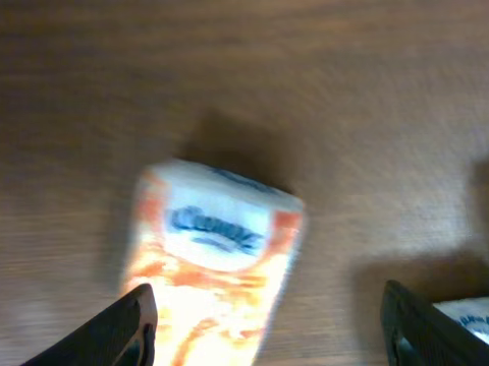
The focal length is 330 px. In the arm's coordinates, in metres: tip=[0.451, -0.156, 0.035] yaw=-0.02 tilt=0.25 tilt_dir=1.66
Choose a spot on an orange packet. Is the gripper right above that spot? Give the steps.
Orange packet: at (219, 224)
Going straight down, the gripper lands at: (271, 244)
Offset right in the image ≈ -0.016 m
Offset up in the image ≈ 0.018 m
Image right, in the arm's axes = (cos(yaw), sin(yaw)) = (cos(-0.02), sin(-0.02)) = (1.000, -0.020)
Image up, in the arm's axes = (-sin(yaw), cos(yaw)) = (0.020, 1.000)
Move = offset right · image right + offset up · image up = -0.016 · (1.000, -0.020) + 0.018 · (0.020, 1.000) = (-0.016, 0.018) m
Goal = tip + move = (0.451, -0.156) + (-0.016, 0.018) = (0.435, -0.138) m
Length of the move = √((-0.016)² + 0.018²) = 0.024 m
Lined up (within 0.02 m)? 0.024 ≥ 0.02, so no
